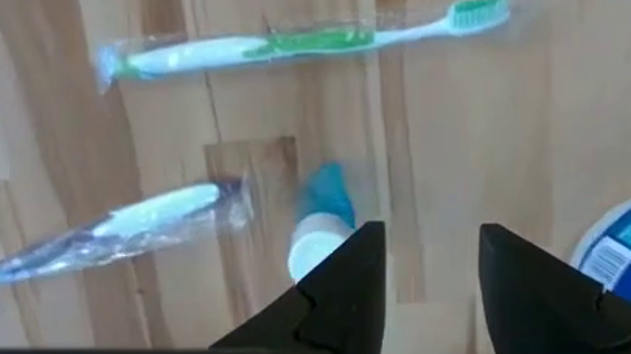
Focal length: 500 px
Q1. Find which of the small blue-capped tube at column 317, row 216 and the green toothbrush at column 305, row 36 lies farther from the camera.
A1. green toothbrush

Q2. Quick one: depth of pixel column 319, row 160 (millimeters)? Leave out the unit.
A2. 259

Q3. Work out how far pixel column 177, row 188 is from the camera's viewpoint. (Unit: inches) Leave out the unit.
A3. 10.3

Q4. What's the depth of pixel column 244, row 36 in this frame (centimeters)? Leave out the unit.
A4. 24.7

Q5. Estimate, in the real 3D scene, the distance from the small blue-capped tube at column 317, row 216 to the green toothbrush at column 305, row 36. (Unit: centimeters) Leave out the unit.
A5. 10.0

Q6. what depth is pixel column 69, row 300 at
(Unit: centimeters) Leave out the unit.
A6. 27.1

